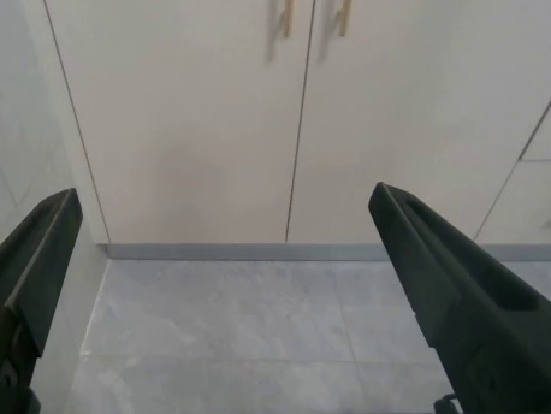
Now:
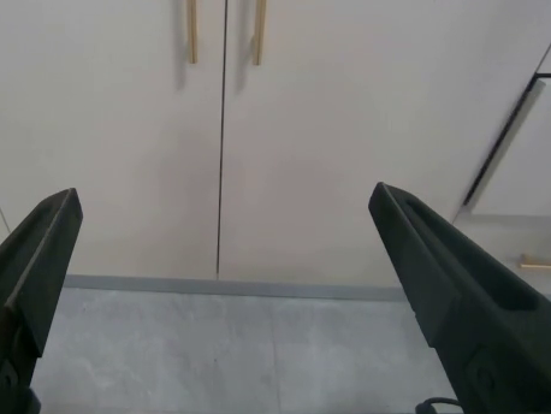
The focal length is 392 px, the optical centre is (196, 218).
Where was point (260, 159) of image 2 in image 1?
[335, 124]
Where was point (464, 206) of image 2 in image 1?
[520, 158]
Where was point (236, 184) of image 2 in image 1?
[312, 149]
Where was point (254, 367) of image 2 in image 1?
[324, 321]
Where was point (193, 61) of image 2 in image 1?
[285, 36]
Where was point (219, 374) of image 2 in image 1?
[293, 328]
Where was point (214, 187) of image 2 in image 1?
[292, 152]
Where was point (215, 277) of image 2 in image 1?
[284, 240]
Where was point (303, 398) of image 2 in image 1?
[374, 345]
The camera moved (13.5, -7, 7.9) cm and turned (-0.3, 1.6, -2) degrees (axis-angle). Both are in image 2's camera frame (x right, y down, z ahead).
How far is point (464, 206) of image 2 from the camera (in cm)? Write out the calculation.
In image 1: (520, 158)
Lens distortion: too large to triangulate
Estimated depth ≈ 65.3 cm
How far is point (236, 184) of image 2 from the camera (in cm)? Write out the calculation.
In image 1: (312, 149)
Lens distortion: small
With the camera's turn undone = (312, 149) rotated by (0.3, -1.6, 2) degrees = (303, 151)
Disparity in x = 303 - 236 = 67 px
Pixels from centre = 303 - 196 = 107 px
Depth = (focal length × move right - pixels from centre × move ahead) / disparity = (392 × 13.5 - 107 × 7.9) / 67 = (5292 - 845.3) / 67 = 4446.7 / 67 = 66.4 cm
